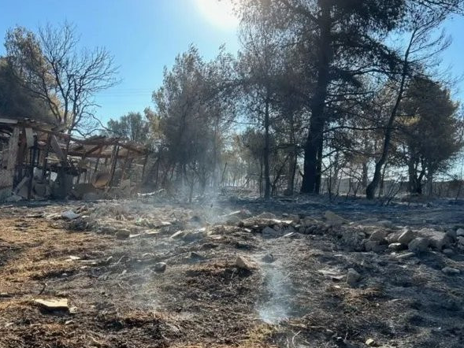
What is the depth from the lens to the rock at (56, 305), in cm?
385.2
